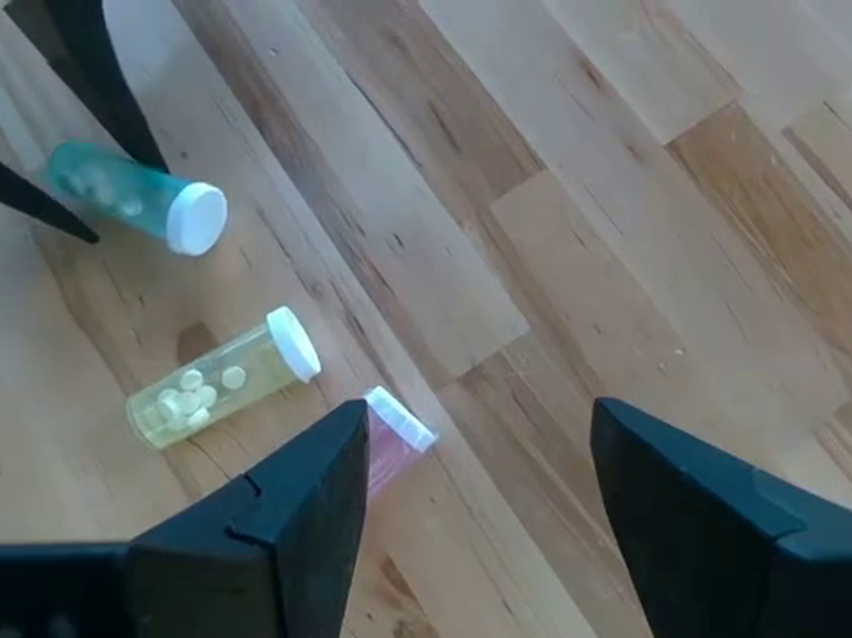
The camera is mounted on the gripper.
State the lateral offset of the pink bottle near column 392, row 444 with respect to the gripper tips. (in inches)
left 1.0
